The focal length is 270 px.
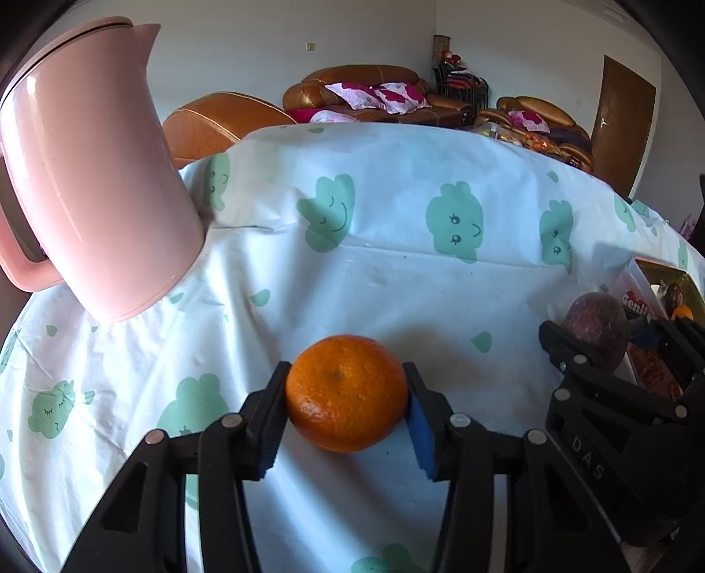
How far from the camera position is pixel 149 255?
151mm

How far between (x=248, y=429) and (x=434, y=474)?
58 millimetres

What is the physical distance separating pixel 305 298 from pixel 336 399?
0.074 meters

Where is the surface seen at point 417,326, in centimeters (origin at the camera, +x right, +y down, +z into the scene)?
(3.9, 1.3, 14.1)

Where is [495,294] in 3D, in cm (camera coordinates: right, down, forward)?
(9.3, -0.5, 14.7)

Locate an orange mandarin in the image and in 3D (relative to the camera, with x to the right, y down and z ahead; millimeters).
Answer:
(346,392), at (1, 31, 89)

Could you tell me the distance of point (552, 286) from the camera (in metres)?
0.147

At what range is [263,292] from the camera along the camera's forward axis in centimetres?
14.9

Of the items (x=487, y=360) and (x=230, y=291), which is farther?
(x=230, y=291)

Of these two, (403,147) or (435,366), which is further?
(403,147)

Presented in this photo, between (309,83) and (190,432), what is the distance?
2582mm

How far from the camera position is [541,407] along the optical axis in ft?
0.342

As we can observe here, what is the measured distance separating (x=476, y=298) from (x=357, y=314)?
0.072 m

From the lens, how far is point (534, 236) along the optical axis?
0.164 m

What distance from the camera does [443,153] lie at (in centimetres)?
17.8

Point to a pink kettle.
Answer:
[88, 176]

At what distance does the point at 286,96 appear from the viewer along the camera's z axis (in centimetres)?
183.7

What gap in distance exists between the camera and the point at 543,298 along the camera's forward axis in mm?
143

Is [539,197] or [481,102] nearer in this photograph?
[539,197]
